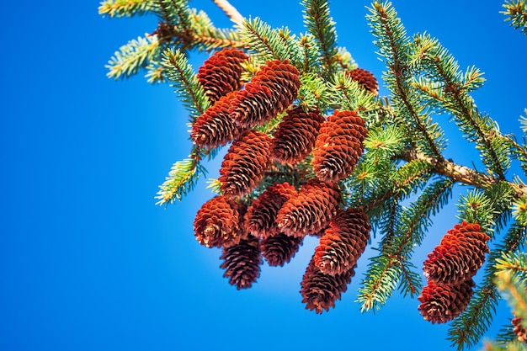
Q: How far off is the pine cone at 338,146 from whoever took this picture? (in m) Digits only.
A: 1.061
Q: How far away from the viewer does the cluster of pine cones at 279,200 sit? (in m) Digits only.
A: 1.135
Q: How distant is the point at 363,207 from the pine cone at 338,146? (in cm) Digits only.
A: 9.8
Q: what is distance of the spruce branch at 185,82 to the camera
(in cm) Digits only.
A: 114.1
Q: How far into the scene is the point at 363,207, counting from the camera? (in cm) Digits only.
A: 112.7
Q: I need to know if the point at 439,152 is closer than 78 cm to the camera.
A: no
